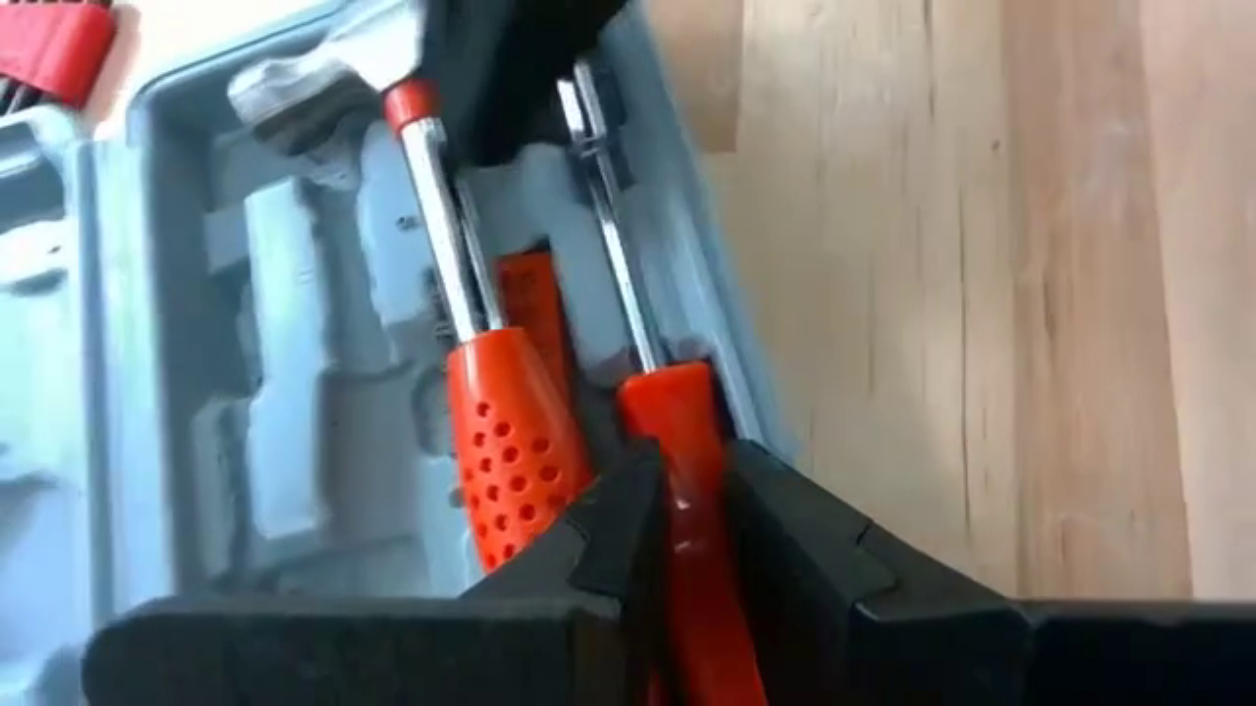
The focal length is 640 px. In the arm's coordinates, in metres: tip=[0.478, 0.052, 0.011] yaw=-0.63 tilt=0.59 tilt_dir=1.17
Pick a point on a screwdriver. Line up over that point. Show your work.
Screwdriver: at (664, 399)
Going straight down, the gripper lands at: (692, 469)
Offset right in the image ≈ -0.003 m
Offset up in the image ≈ 0.010 m
Image right, in the arm's axes = (cos(yaw), sin(yaw)) = (cos(-0.63), sin(-0.63)) = (0.808, -0.589)
Image up, in the arm's axes = (-sin(yaw), cos(yaw)) = (0.589, 0.808)
Move = offset right × image right + offset up × image up = -0.003 × (0.808, -0.589) + 0.010 × (0.589, 0.808) = (0.003, 0.010) m
New position = tip + move = (0.478, 0.052) + (0.003, 0.010) = (0.481, 0.062) m
Length of the move = √(0.003² + 0.010²) = 0.010 m
Lined up to begin with (within 0.02 m)? 0.010 < 0.02, so yes
